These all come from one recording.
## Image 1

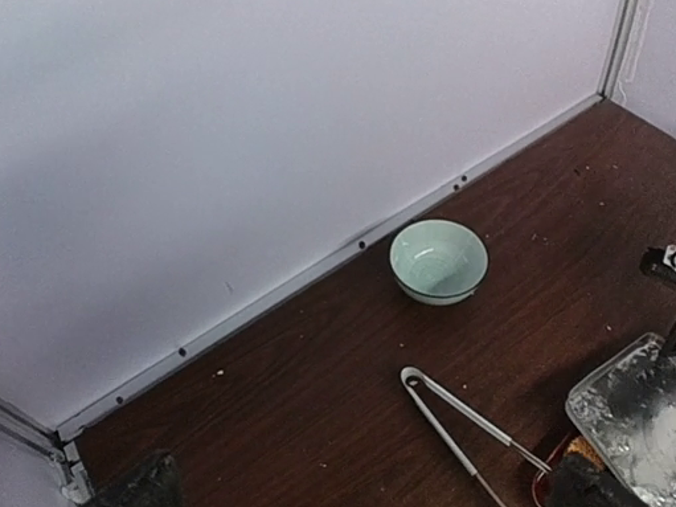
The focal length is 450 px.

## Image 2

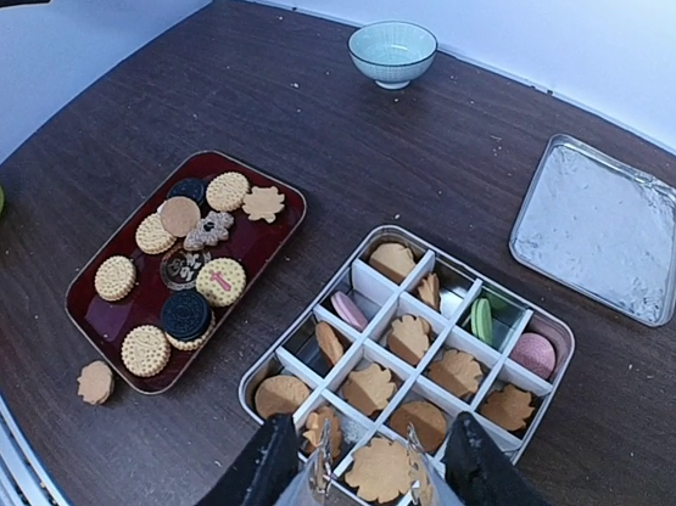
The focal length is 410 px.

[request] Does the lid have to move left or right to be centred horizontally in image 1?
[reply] left
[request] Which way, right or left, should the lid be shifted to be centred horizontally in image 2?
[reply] left
